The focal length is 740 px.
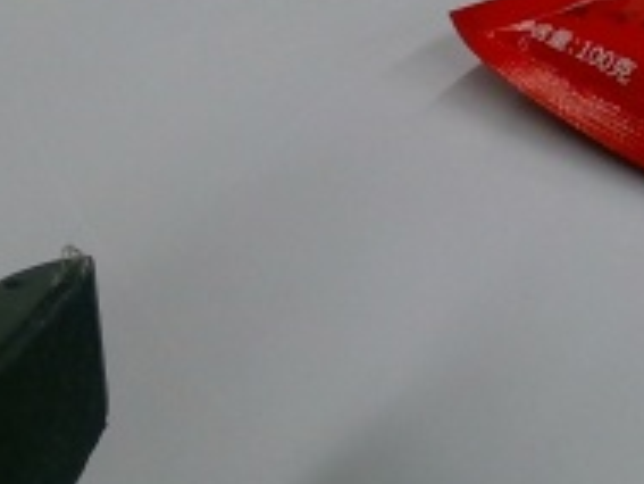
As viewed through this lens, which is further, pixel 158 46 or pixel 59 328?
pixel 158 46

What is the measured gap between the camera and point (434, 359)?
16.4 cm

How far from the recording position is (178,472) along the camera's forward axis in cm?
15.4

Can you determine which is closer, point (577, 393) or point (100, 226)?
point (577, 393)

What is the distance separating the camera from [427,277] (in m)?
0.177

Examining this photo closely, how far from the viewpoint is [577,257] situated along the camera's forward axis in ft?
0.581

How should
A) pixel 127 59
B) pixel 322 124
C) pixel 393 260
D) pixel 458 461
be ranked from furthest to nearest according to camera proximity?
pixel 127 59
pixel 322 124
pixel 393 260
pixel 458 461

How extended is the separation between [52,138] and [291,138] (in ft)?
0.233

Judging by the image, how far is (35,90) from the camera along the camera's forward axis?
23.2 cm

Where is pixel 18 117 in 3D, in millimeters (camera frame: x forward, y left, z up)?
(225, 92, 38)

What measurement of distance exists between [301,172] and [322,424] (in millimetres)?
73

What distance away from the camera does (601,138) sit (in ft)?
0.622

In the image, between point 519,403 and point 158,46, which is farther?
point 158,46

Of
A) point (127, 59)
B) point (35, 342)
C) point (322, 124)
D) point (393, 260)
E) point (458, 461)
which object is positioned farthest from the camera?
point (127, 59)

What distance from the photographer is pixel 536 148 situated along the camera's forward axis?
0.200 m

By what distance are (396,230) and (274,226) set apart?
31mm

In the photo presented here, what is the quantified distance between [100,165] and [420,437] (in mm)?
119

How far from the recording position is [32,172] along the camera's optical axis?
211mm

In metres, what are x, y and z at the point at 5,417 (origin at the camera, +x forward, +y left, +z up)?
(0.073, 0.031, -0.017)

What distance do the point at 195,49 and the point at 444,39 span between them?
0.079 meters

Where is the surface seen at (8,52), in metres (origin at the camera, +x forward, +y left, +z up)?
(0.245, 0.103, 0.062)

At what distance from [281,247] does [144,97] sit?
0.074 metres

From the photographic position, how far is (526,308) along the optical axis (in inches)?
6.68
